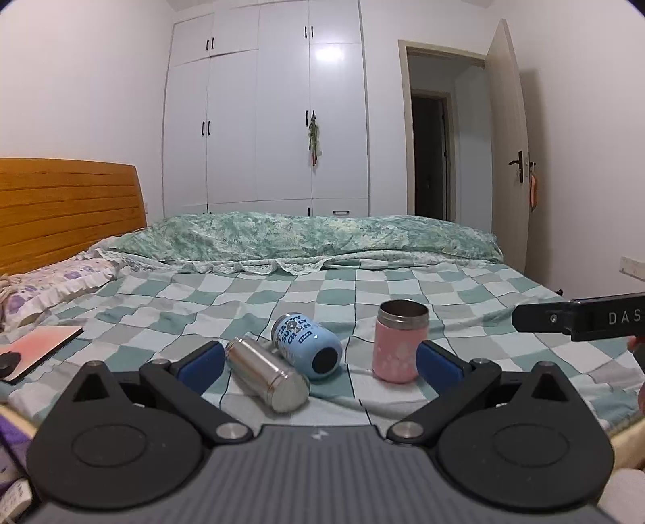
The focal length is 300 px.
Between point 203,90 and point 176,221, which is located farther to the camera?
point 203,90

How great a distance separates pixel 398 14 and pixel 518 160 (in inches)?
64.47

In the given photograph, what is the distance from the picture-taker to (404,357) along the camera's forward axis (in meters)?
0.41

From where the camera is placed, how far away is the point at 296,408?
371 millimetres

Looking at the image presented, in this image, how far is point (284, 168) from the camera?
2.21 m

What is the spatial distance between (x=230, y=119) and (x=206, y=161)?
38.8 centimetres

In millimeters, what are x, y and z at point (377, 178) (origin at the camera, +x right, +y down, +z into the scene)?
(394, -677, 2192)

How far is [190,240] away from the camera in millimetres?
1202

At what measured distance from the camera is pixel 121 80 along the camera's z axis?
1.46 meters

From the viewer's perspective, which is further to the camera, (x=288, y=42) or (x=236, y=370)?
(x=288, y=42)

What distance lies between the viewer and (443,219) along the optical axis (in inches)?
139.56

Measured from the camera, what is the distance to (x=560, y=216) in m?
1.57

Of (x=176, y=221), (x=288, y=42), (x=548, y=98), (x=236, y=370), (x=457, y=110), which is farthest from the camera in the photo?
(x=457, y=110)

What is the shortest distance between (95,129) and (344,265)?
175.4 cm

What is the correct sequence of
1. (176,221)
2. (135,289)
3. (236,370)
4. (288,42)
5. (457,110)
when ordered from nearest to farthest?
(236,370) → (135,289) → (176,221) → (288,42) → (457,110)

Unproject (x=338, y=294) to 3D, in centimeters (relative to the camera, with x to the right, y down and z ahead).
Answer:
(3.6, 6.9, 81.7)

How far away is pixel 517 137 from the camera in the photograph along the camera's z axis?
1.48 metres

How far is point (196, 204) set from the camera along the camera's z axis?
2.30 metres

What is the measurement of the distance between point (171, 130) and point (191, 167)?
1.334ft

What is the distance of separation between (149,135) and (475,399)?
263.9 cm

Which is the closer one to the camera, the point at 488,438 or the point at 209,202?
the point at 488,438

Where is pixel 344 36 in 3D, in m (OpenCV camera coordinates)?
(0.153, -1.883, 1.916)

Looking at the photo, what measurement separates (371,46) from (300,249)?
1.94 m
